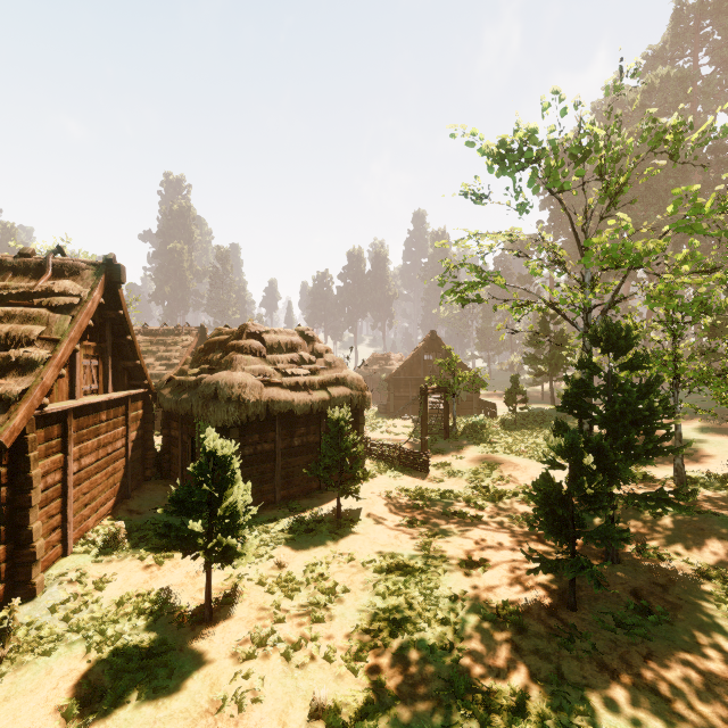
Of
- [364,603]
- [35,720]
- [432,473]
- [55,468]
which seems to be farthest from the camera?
[432,473]

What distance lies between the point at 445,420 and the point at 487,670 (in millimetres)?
16906

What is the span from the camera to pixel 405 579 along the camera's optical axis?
848 centimetres

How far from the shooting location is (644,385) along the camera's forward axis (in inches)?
369

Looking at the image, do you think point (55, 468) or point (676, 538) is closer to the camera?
point (55, 468)

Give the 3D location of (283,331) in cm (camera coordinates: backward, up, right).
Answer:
(-1487, 132, -328)

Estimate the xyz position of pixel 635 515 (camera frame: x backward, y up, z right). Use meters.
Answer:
(-11.56, -4.82, 8.62)

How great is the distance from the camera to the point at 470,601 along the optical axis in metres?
7.79

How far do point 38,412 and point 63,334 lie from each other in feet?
7.20

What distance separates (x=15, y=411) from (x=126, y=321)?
5863 mm

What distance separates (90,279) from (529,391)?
50336 mm

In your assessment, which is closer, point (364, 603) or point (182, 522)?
point (182, 522)

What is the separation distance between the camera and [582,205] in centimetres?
5191

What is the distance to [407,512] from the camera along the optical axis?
12.8 meters

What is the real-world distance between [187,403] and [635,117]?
68368mm

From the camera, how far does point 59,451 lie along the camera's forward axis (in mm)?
8875

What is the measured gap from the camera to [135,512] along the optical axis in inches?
484

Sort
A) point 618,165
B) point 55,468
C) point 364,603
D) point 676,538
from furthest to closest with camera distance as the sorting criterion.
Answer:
point 618,165 → point 676,538 → point 55,468 → point 364,603

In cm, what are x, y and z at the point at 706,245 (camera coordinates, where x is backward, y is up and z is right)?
(-3722, 1215, 3507)

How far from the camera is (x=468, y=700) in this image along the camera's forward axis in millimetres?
5461

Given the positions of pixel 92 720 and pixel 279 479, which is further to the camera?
pixel 279 479

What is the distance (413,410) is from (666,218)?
108ft

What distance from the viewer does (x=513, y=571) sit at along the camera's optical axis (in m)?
8.91
